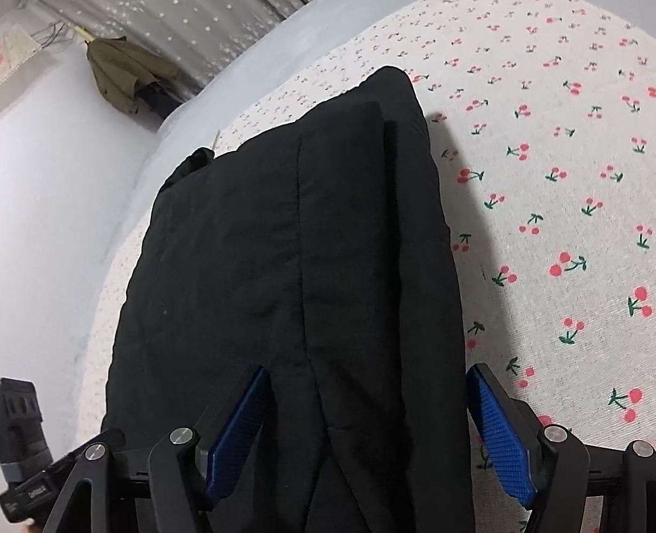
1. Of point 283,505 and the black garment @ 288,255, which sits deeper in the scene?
The black garment @ 288,255.
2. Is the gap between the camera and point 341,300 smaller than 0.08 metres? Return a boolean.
False
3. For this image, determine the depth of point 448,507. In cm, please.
7.6 centimetres.
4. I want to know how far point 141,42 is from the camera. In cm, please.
156.3 centimetres.
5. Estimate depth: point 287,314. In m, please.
0.132 metres.
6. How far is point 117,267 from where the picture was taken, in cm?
74.0 centimetres.
